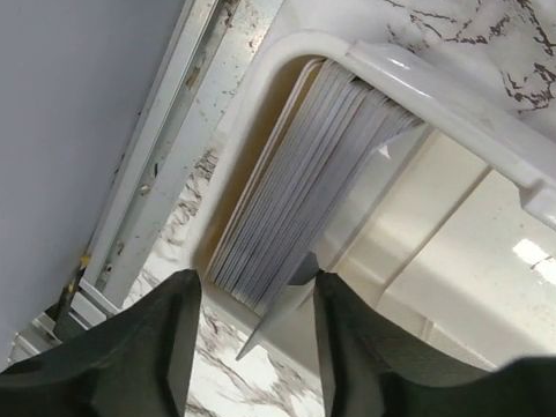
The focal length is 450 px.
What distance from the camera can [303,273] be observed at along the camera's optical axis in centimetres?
14.3

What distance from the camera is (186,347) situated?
0.122 meters

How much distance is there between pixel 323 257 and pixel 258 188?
5.6 cm

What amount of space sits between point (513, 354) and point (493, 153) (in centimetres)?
11.4

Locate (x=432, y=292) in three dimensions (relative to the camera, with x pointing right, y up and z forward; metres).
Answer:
(0.062, -0.034, 0.180)

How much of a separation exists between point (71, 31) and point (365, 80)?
12.1cm

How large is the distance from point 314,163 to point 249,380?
18.3 centimetres

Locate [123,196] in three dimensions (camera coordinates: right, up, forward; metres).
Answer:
(-0.093, 0.007, 0.273)

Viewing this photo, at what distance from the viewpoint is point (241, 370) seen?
26.1 centimetres

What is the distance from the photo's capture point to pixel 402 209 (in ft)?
0.564

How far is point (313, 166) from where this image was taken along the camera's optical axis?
12.2cm

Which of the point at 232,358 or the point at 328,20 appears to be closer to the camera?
the point at 328,20

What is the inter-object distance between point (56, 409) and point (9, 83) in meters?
0.149

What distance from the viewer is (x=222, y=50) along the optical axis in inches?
8.00

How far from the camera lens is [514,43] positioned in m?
0.139

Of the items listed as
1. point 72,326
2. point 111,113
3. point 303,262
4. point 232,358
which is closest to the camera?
point 303,262

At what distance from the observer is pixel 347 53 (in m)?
0.104

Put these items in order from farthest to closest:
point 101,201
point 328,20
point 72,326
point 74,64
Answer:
point 72,326, point 101,201, point 74,64, point 328,20

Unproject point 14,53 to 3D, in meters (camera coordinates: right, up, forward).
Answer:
(-0.090, 0.053, 0.155)

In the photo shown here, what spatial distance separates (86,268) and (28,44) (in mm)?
198

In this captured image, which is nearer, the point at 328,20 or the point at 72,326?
the point at 328,20

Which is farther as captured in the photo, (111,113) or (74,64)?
(111,113)

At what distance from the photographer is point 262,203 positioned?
13.0cm
